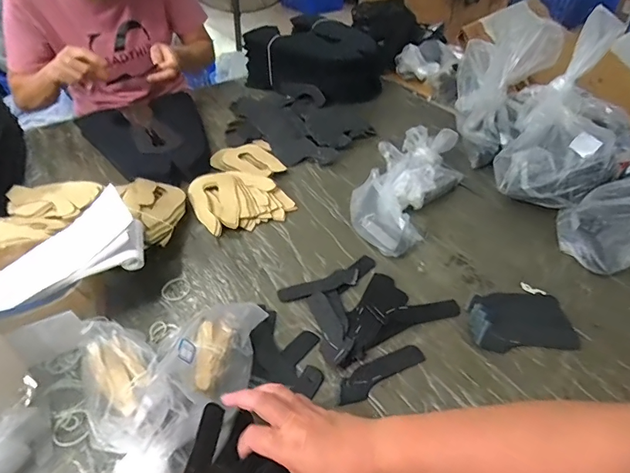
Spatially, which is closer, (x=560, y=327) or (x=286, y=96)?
(x=560, y=327)

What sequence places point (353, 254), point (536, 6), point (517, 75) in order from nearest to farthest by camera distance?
point (353, 254) → point (517, 75) → point (536, 6)

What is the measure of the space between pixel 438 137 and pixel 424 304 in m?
0.378

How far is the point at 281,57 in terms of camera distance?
102.9 centimetres

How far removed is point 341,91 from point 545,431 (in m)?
0.875

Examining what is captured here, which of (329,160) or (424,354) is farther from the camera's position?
(329,160)

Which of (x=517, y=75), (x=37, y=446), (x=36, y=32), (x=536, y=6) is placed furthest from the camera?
(x=536, y=6)

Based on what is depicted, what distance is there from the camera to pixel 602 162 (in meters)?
0.648

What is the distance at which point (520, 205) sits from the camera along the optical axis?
738mm

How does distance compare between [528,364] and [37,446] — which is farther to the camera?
[528,364]

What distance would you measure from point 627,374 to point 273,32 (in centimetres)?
101.5

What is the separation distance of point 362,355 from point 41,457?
0.367m

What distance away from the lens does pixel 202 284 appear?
24.93 inches

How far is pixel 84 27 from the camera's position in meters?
0.970

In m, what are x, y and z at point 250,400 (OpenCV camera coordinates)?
(-0.062, 0.157, 0.410)

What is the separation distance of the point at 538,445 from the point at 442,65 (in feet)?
3.327

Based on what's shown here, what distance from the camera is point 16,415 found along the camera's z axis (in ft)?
1.418

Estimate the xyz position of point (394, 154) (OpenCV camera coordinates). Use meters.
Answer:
(0.141, -0.145, 0.762)

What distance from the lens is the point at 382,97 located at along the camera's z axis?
1046 mm

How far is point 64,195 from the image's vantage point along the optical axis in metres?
0.772

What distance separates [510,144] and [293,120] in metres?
0.432

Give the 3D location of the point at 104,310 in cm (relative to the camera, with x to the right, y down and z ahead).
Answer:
(-28.8, 10.1, 58.6)

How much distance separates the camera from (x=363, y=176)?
0.822 m
